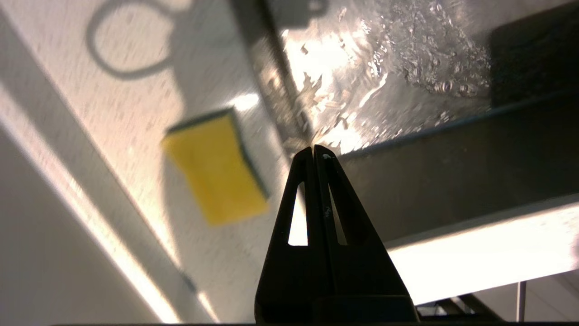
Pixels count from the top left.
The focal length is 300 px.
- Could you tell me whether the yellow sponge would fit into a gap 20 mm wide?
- no
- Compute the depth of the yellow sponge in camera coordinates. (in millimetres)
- Along the camera's viewing axis, the yellow sponge is 240 mm out.
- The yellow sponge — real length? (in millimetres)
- The maximum extent of the yellow sponge is roughly 96 mm.
